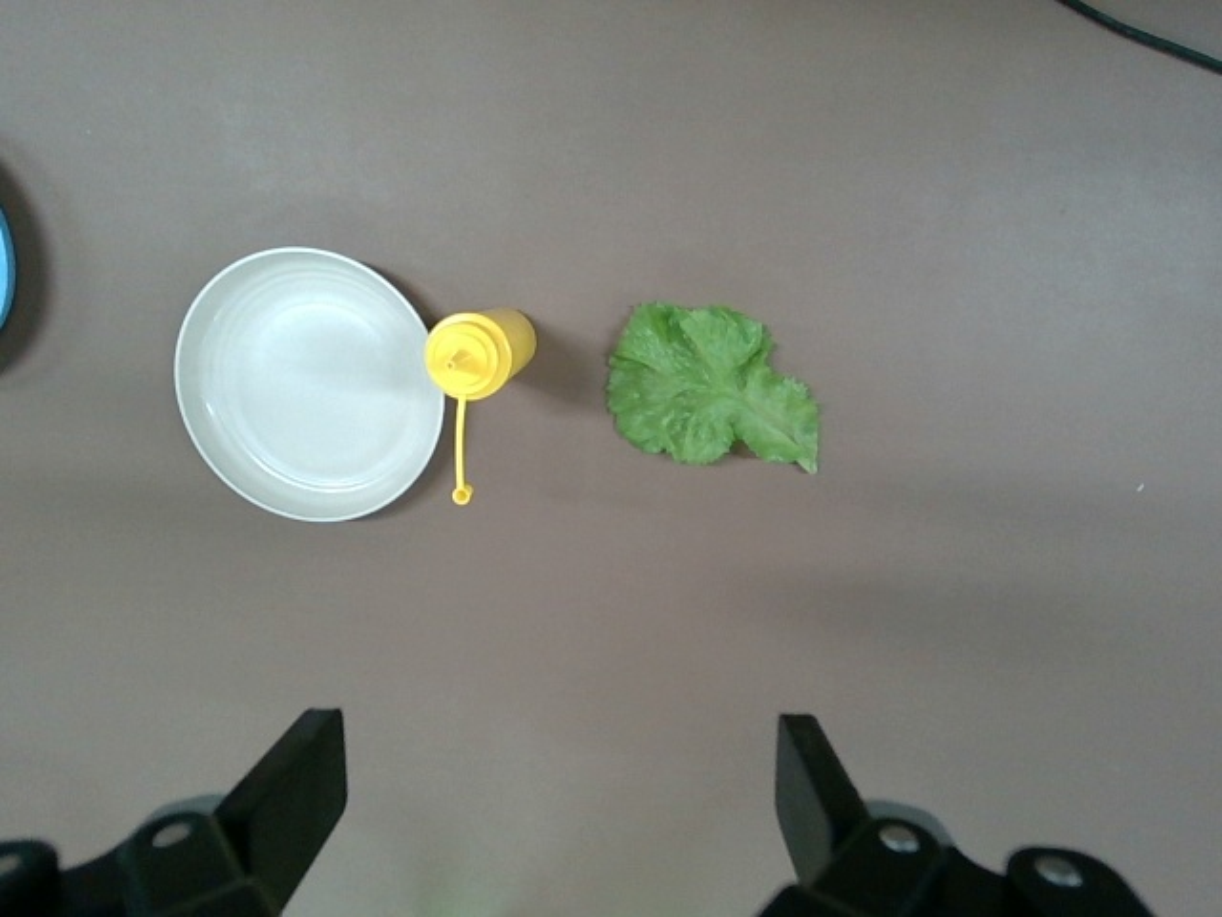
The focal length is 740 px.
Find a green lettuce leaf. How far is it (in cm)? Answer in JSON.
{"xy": [694, 386], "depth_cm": 52.6}
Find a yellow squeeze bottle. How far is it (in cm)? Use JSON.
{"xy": [478, 352], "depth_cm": 38.8}
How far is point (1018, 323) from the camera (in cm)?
51.4
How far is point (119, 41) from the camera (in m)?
0.51
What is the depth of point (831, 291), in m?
0.52
